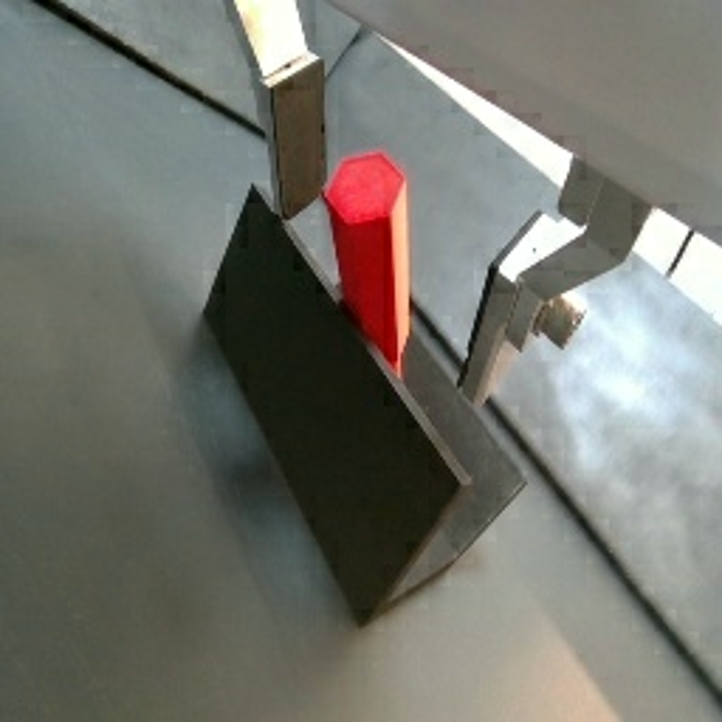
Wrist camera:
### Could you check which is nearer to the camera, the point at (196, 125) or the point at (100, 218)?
the point at (100, 218)

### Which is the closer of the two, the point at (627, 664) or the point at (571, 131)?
the point at (571, 131)

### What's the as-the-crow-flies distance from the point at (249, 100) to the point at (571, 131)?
45.9 cm

